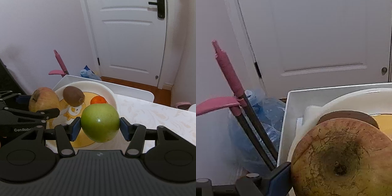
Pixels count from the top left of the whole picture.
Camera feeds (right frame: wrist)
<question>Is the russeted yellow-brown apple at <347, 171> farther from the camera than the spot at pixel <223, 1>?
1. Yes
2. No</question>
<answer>2. No</answer>
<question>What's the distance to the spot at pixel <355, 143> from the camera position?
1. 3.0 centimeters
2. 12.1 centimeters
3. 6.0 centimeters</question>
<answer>2. 12.1 centimeters</answer>
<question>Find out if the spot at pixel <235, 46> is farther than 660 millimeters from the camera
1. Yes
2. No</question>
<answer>1. Yes</answer>
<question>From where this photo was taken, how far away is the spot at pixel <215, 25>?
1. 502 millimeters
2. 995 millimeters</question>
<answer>2. 995 millimeters</answer>
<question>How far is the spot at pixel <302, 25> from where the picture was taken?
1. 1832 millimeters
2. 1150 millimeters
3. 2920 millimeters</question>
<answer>2. 1150 millimeters</answer>
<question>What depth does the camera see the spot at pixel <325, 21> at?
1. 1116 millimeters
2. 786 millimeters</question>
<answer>1. 1116 millimeters</answer>
